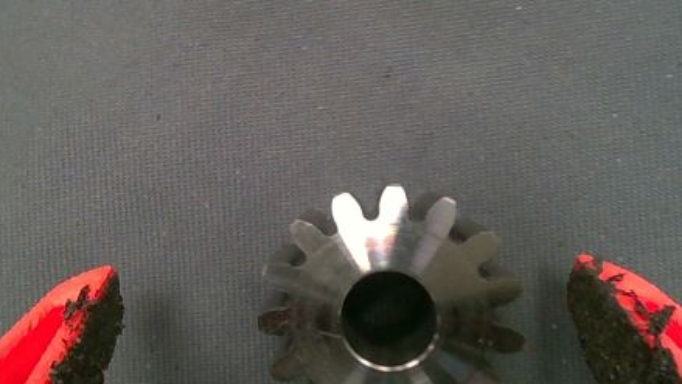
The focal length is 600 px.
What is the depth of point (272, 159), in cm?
11.7
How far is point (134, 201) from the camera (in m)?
0.119
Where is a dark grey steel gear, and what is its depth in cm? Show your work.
Location: (375, 339)
Endpoints: (273, 307), (516, 331)
Size in pixels = √((516 - 273)² + (331 - 307)²) = 244 px
Physical size ≈ 3.7 cm
Distance = focal length · physical size / size in pixels = 600 · 3.7 / 244 = 9.1 cm
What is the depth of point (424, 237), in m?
0.090
